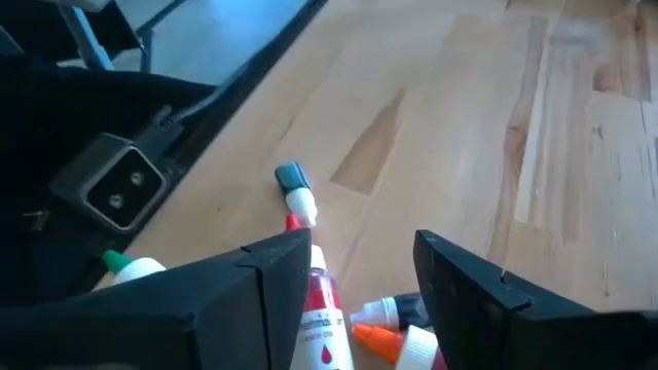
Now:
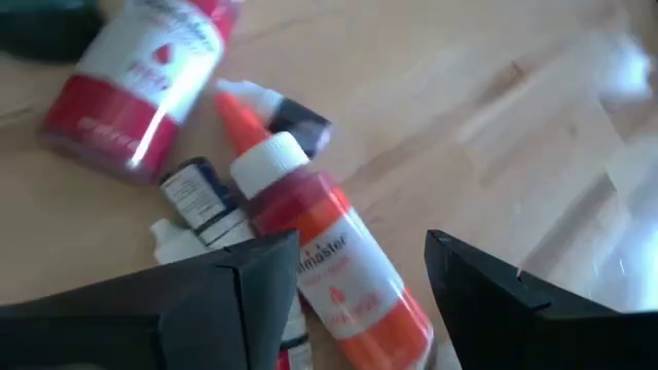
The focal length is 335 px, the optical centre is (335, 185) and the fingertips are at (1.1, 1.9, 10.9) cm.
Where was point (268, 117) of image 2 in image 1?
[396, 320]
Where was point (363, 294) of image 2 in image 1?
out of view
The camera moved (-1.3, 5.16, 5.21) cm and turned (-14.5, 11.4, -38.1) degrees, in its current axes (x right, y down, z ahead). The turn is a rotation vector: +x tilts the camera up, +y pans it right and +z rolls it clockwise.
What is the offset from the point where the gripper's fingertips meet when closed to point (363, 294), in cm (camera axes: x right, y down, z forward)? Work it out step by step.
Same point in image 1: out of view, so can't triangulate
Estimated depth ≈ 11.4 cm
Right of the camera = (x - centre x) · depth / focal length = (363 - 335) · 11.4 / 335 = 1.0 cm
Down from the camera = (y - centre y) · depth / focal length = (294 - 185) · 11.4 / 335 = 3.7 cm
Offset = (right, down, depth) - fingertips = (1.0, 3.7, 11.4) - (1.1, 1.9, 10.9) = (-0.1, 1.8, 0.5) cm
Would closing now pinch that exact spot? no
